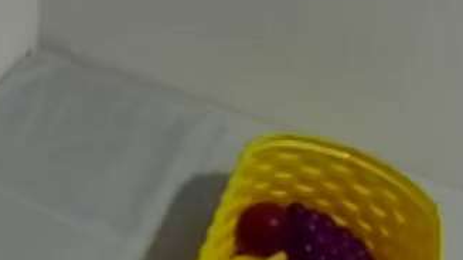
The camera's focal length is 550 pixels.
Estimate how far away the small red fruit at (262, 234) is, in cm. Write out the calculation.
True span: about 5.3 cm
Edges: (262, 202), (262, 256)
Span in the image = 256 - 202 = 54 px
Distance from the camera = focal length * true span / span in the image = 550 * 5.3 / 54 = 54.0 cm
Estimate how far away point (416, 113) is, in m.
0.651
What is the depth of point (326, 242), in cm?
51.8
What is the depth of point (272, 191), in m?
0.548
